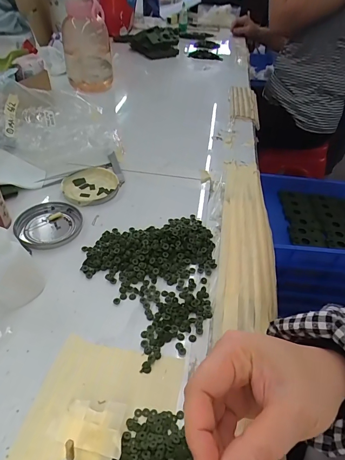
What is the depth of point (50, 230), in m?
0.397
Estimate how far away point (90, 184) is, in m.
0.460
